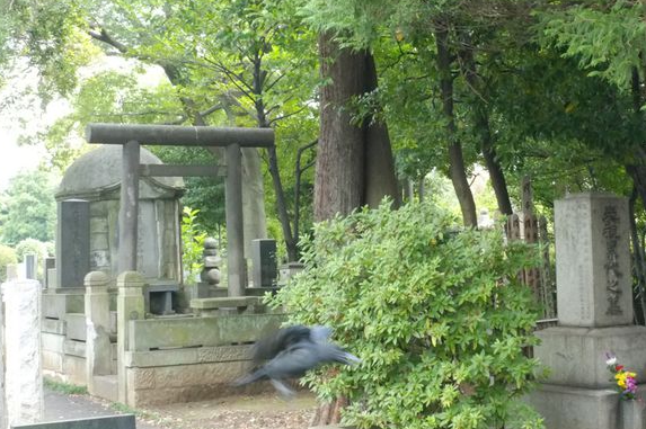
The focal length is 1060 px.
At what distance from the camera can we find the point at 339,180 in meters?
12.6

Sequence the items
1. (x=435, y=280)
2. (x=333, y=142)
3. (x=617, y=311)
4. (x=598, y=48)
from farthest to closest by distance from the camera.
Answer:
(x=333, y=142) > (x=617, y=311) > (x=435, y=280) > (x=598, y=48)

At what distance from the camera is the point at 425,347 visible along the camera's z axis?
8.46 meters

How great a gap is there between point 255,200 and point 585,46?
1844cm

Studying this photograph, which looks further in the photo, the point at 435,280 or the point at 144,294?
the point at 144,294

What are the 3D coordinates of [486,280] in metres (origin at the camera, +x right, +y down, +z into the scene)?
(1.28, 0.52, 8.25)

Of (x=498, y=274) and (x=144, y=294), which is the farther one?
(x=144, y=294)

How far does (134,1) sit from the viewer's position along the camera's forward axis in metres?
16.4

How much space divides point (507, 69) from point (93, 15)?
594 inches

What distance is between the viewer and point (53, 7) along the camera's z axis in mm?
20721

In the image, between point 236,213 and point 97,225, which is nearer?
point 236,213

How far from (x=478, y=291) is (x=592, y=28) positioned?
2378 mm

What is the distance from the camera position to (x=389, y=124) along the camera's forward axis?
14.3 m

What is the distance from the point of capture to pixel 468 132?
13619 millimetres

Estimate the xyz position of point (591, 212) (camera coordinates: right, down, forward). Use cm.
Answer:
(260, -2, 1019)

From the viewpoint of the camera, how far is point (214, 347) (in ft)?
48.3

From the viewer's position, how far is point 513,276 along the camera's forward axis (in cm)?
870

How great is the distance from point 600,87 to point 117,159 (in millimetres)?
12256

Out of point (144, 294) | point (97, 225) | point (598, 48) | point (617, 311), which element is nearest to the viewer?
point (598, 48)

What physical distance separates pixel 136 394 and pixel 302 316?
5577 mm

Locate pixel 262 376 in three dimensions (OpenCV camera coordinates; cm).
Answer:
(-53, 143, 941)

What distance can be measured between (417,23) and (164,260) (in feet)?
41.8

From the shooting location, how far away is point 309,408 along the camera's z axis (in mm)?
13702
